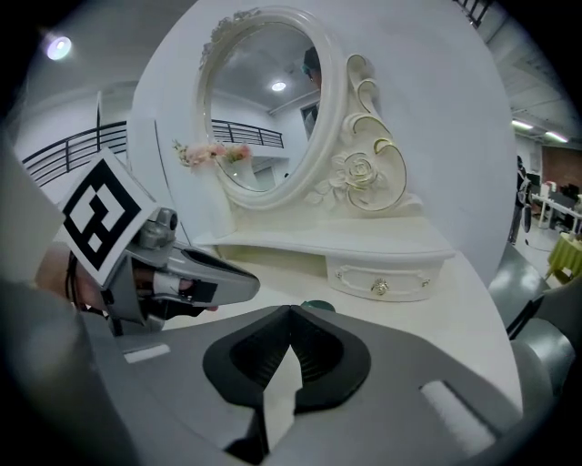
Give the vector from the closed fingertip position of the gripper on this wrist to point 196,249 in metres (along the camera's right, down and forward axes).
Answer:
(-0.106, -0.037, 0.041)

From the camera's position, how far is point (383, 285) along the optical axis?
0.155 m

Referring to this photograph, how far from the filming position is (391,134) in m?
0.175

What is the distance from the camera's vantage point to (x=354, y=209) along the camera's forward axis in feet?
0.881

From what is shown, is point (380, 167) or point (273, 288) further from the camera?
point (273, 288)

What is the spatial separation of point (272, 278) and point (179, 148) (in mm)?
468

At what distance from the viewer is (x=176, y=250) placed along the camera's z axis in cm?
10.8

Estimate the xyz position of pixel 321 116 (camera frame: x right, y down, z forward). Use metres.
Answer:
(0.060, -0.231, 0.211)

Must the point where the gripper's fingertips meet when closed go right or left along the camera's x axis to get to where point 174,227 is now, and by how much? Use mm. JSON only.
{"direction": "left", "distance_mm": 113}

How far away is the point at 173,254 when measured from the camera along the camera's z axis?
3.73 inches

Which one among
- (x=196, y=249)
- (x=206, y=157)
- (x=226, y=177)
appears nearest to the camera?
(x=196, y=249)

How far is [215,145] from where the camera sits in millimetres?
343

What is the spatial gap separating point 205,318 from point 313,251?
25.1 cm

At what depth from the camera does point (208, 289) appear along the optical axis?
0.322 feet

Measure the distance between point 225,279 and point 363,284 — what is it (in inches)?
7.22

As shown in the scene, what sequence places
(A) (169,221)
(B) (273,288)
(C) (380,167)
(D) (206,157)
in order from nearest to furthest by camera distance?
(A) (169,221) → (C) (380,167) → (B) (273,288) → (D) (206,157)

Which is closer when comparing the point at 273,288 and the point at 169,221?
the point at 169,221

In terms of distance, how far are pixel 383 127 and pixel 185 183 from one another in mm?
975

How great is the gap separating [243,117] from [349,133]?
5.510 m

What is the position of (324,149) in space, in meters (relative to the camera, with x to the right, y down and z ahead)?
(0.066, -0.169, 0.239)

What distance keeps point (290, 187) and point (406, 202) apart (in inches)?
9.62

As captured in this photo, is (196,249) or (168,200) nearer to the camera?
(196,249)

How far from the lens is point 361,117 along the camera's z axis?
7.11 inches

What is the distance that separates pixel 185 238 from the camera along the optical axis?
1033 millimetres

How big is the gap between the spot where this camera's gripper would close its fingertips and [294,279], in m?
0.186

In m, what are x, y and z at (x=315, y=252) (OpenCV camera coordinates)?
(0.039, 0.026, 0.213)

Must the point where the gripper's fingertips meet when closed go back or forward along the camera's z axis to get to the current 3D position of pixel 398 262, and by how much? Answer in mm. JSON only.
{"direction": "forward", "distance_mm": 35}
